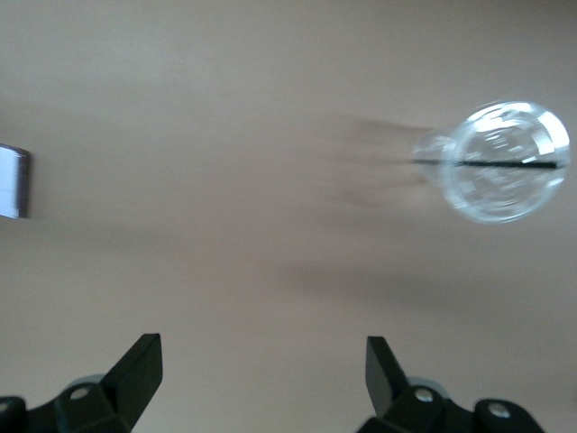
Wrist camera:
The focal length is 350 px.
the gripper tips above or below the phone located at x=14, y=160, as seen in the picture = below
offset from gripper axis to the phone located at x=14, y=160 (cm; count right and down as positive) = (-31.2, -9.9)
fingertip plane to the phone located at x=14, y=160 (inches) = 10.2
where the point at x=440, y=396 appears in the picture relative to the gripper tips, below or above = below
